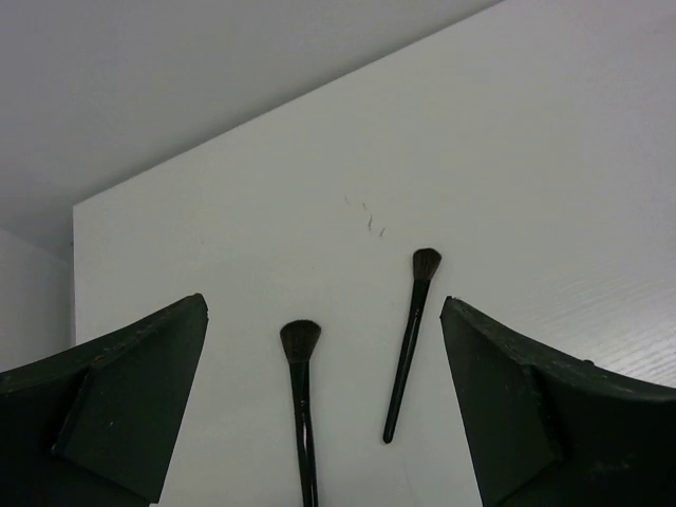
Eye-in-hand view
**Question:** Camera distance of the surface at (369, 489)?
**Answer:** Depth: 32.0 cm.

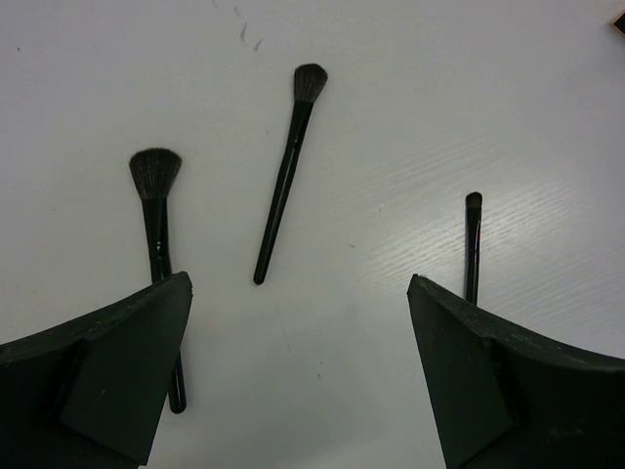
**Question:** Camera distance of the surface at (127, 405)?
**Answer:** Depth: 10.1 cm.

